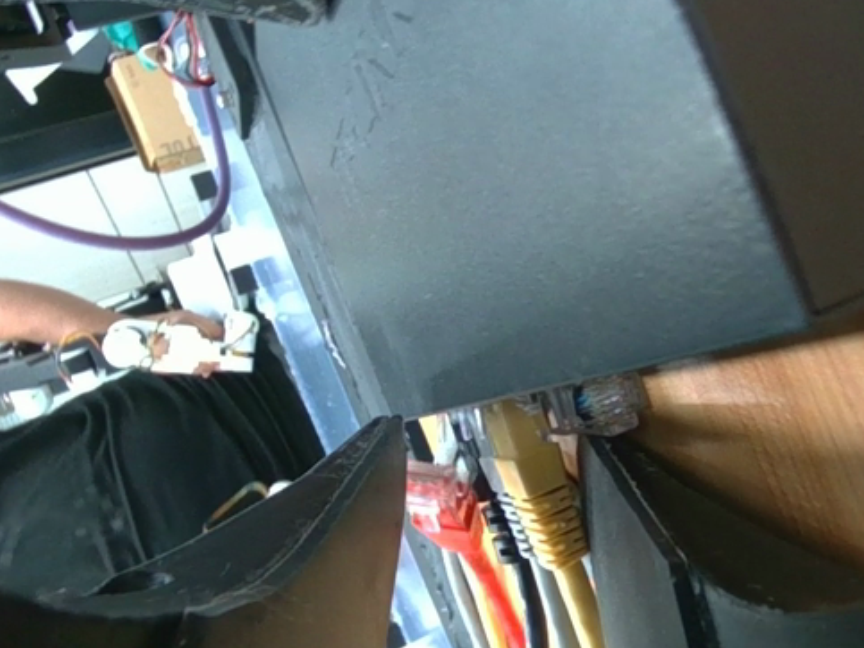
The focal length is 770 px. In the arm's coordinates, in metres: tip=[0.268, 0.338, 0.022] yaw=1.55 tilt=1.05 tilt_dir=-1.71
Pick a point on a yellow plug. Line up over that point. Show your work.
Yellow plug: at (537, 487)
Spot straight below the gripper: (503, 433)
Offset right in the image ≈ 0.017 m
Offset up in the image ≈ 0.004 m
Image right, in the arm's axes = (cos(yaw), sin(yaw)) = (cos(1.55), sin(1.55)) = (0.021, 1.000)
Image up, in the arm's axes = (-sin(yaw), cos(yaw)) = (-1.000, 0.021)
Move = offset right × image right + offset up × image up = 0.017 × (0.021, 1.000) + 0.004 × (-1.000, 0.021) = (-0.004, 0.017) m
Goal = tip + move = (0.268, 0.338) + (-0.004, 0.017) = (0.264, 0.355) m
Length of the move = √((-0.004)² + 0.017²) = 0.017 m
Lined up before moving (within 0.02 m)? 0.017 < 0.02, so yes
